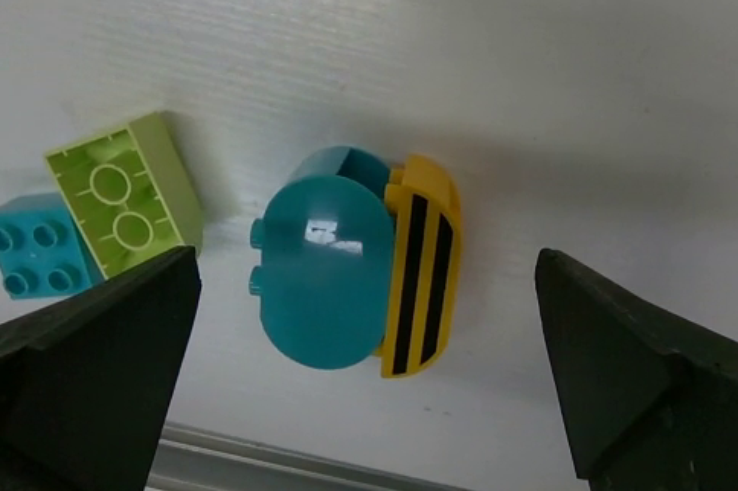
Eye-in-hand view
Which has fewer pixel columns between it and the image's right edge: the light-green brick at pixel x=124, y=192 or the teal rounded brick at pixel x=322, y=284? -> The teal rounded brick
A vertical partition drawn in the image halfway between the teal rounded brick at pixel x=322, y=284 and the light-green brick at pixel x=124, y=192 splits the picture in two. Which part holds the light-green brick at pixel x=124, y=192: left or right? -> Left
